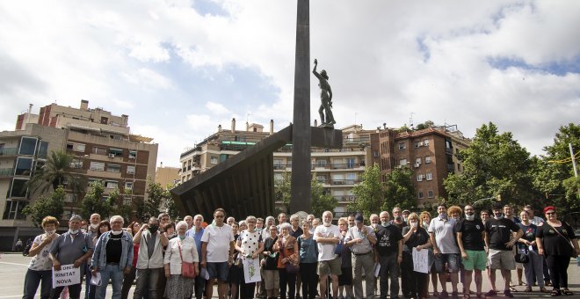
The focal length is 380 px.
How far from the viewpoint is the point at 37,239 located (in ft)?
20.6

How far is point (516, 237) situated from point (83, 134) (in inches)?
1877

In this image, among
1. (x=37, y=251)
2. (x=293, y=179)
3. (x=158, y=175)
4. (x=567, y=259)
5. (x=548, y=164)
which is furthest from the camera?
(x=158, y=175)

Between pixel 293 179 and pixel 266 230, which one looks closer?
pixel 266 230

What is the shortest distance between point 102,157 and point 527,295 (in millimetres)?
47103

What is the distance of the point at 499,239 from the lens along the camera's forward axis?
734 cm

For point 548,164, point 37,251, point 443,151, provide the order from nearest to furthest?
point 37,251 < point 548,164 < point 443,151

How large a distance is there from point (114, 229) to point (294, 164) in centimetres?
841

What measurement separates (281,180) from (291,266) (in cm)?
3992

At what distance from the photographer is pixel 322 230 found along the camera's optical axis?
735 cm

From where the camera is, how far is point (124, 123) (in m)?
57.8

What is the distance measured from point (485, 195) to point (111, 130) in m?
46.4

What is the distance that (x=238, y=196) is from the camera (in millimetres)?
16109

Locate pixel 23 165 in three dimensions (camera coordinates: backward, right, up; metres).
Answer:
(-39.84, -28.17, -1.72)

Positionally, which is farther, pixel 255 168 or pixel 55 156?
pixel 55 156

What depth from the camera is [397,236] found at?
7211 mm

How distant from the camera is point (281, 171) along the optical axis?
188 feet

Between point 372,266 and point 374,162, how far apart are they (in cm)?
4908

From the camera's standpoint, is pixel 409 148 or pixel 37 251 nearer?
pixel 37 251

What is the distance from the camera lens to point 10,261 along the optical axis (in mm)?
21906

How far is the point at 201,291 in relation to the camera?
696 centimetres

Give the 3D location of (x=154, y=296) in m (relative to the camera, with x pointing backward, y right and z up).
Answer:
(-6.40, -2.30, -2.50)

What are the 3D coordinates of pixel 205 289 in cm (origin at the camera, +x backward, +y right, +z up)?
(-706, -159, -262)
